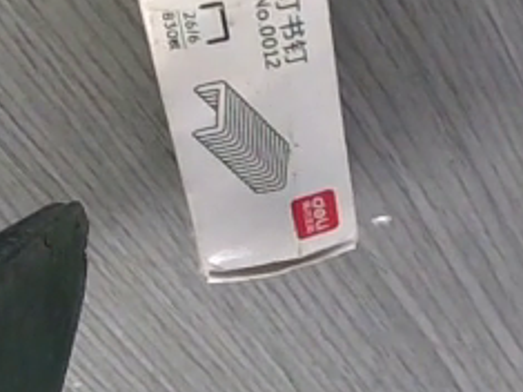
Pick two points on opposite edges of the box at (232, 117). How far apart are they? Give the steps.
Actual span ≈ 2.9 cm
Opposite edges: (170, 130), (338, 97)
Apparent span = √((338 − 170)² + (130 − 97)²) = 171 px
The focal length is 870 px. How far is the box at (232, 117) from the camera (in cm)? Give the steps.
Depth = focal length × actual span / apparent span = 870 × 2.9 / 171 = 14.8 cm
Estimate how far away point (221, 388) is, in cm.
19.3
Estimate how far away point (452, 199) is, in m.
0.186
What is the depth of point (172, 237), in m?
0.174
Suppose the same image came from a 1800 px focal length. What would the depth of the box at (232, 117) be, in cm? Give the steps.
Depth = focal length × actual span / apparent span = 1800 × 2.9 / 171 = 30.5 cm
